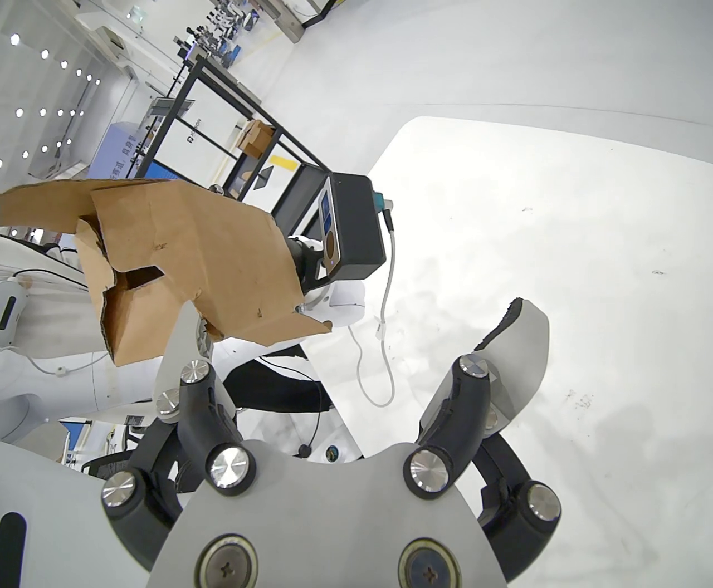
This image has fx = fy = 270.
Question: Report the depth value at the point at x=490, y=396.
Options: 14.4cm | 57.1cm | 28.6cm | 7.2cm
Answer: 7.2cm

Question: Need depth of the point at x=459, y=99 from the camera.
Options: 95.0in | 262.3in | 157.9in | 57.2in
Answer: 57.2in

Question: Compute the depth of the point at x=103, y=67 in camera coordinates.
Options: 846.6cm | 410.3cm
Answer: 410.3cm

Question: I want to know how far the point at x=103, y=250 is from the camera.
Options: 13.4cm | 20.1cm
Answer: 13.4cm

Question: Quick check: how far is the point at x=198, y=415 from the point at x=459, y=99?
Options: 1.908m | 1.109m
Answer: 1.908m

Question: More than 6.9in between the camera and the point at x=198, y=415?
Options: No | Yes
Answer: No

